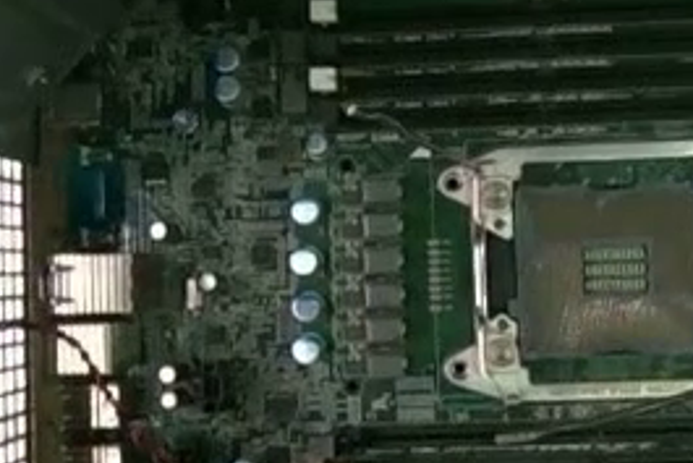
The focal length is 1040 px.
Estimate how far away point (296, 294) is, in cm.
30.8
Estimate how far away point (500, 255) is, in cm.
30.7
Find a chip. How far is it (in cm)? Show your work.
Location: (618, 275)
Endpoints: (613, 189), (619, 351)
Apparent span = √((619 − 613)² + (351 − 189)²) = 162 px
Real span ≈ 4.7 cm
Distance from the camera = focal length × real span / apparent span = 1040 × 4.7 / 162 = 30.2 cm
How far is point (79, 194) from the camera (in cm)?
30.5
